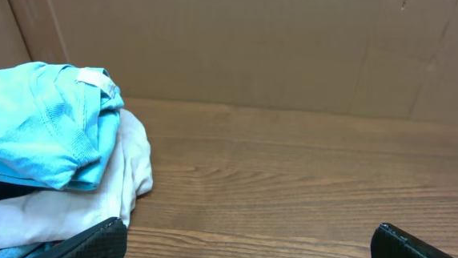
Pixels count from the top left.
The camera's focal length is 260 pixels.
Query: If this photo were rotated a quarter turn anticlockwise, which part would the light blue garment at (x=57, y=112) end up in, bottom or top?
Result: bottom
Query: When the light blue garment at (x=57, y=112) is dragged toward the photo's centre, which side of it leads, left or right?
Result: right
